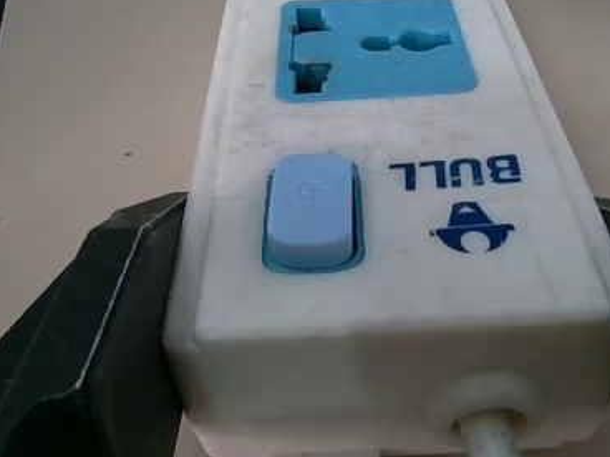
Please work out how wide the pale blue switch at 310,229 is.
0.4 inches.

How far are the pale blue switch at 310,229 and the power strip at 398,270 from each other?
0.4 inches.

How far does the camera sit from the power strip at 398,270?
A. 3.0 inches
B. 1.9 inches
C. 1.3 inches
A. 3.0 inches

